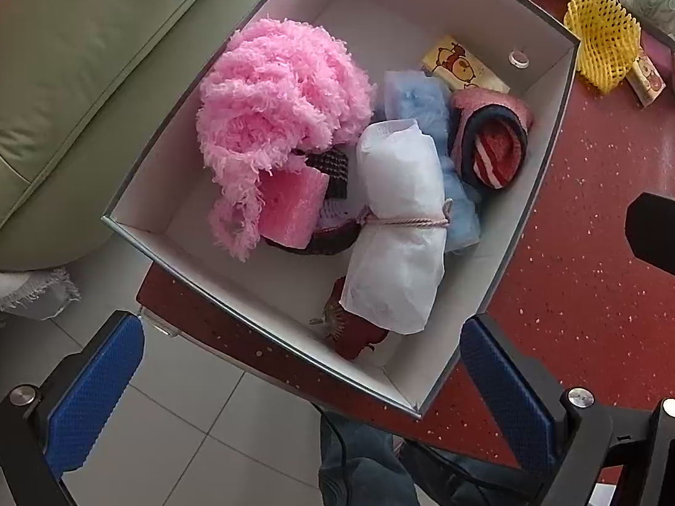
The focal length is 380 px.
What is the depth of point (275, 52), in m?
0.18
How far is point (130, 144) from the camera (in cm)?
60.4
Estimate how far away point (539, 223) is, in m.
0.29
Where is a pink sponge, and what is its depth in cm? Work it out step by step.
Location: (294, 191)
Edge pixels: (276, 242), (301, 157)
Size in the image = √((301 − 276)² + (242 − 157)²) = 89 px
Actual size ≈ 4.9 cm
Depth = focal length × actual size / size in the image = 380 × 4.9 / 89 = 20.9 cm
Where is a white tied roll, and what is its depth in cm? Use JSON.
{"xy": [397, 263], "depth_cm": 20.7}
